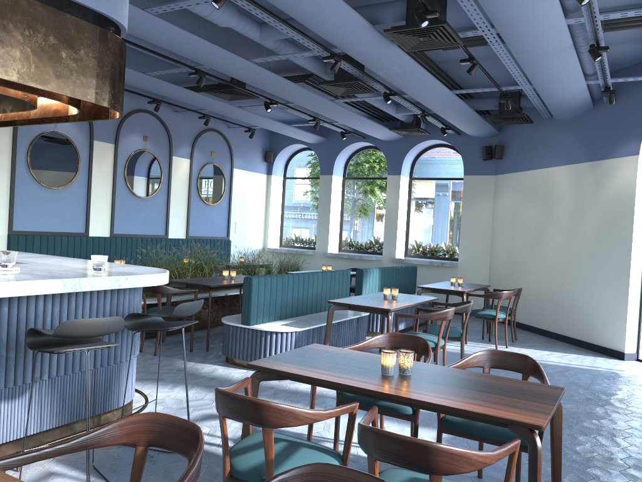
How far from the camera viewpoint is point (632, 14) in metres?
4.81

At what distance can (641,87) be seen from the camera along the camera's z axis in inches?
285

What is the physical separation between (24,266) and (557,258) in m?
7.48

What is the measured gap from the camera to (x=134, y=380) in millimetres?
4086

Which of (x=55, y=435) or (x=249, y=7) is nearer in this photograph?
(x=55, y=435)

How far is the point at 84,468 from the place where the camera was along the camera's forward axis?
323cm

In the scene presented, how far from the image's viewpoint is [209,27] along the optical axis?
692 centimetres

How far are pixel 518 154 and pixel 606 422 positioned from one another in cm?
600

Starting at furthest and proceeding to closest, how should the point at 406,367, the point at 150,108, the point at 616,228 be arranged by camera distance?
the point at 150,108, the point at 616,228, the point at 406,367

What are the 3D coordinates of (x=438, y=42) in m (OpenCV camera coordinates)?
(1.16, -1.95, 5.48)

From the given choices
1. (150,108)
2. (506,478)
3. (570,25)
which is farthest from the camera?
(150,108)

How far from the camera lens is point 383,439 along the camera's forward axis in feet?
6.22

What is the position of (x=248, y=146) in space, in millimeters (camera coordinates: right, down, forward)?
(-1602, -2087, 12300)

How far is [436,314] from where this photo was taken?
5228mm

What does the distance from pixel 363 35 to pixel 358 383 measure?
3964mm

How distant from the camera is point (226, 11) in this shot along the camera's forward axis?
5680 mm

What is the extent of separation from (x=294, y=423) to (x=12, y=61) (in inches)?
101

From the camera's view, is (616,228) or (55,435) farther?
(616,228)

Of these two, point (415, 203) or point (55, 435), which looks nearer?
point (55, 435)

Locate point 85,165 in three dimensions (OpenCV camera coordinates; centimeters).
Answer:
(-371, -119, 875)

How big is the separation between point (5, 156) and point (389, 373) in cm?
700

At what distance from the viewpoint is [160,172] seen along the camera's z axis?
10.1m

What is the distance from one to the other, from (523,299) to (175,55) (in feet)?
21.9
